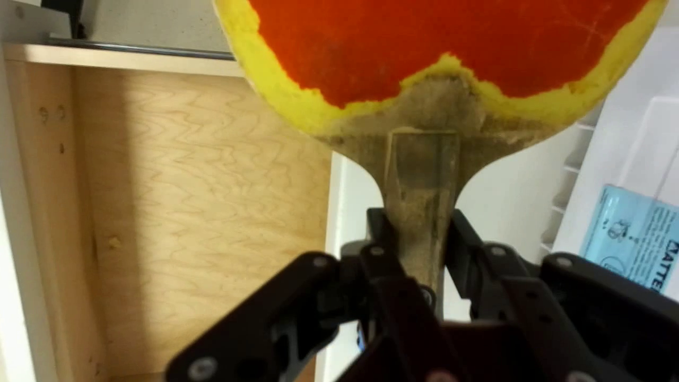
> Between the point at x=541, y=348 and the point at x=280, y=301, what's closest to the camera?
The point at x=541, y=348.
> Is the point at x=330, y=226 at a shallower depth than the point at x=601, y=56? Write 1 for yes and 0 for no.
0
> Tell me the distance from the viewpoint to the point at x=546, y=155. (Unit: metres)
0.328 metres.
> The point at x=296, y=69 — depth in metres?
0.120 metres.
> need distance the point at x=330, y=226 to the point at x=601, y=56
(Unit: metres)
0.229 metres.
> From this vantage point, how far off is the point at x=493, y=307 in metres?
0.111 metres.
